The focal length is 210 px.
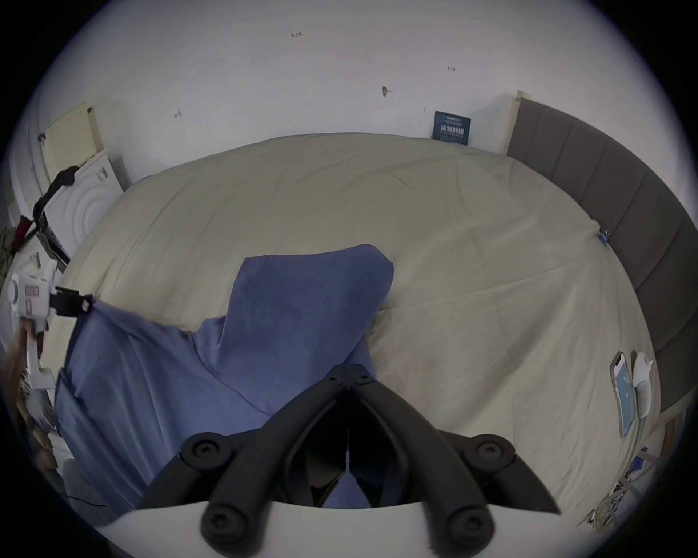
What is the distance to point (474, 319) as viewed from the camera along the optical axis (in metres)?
0.18

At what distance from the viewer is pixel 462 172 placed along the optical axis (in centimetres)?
39.7

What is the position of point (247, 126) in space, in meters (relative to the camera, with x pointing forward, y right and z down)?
(0.674, -0.448, -0.674)

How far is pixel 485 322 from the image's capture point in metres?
0.18

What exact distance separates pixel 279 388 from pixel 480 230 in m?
0.32

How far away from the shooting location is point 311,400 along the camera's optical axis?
0.240ft

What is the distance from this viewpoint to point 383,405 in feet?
0.23

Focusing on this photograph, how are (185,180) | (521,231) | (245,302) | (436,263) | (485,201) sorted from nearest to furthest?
(245,302)
(436,263)
(521,231)
(485,201)
(185,180)

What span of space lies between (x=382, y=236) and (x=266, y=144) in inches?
27.02

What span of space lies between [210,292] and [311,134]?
0.77m

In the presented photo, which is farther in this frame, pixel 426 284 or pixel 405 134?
pixel 405 134

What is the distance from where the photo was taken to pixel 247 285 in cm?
18.7

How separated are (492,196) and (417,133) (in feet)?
1.97

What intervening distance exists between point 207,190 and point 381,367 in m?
0.52

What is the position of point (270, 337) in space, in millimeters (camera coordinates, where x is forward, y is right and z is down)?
(166, -68, 50)

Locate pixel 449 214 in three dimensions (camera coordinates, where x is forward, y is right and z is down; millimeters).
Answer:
(287, 156, -101)

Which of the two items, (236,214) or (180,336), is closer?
(180,336)

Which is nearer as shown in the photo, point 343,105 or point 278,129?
point 343,105

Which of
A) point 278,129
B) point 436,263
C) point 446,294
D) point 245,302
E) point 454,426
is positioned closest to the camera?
point 454,426

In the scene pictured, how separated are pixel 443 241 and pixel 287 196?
0.857 feet

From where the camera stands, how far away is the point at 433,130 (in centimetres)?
69.4

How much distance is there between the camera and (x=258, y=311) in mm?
175

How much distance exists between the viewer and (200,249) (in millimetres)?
255
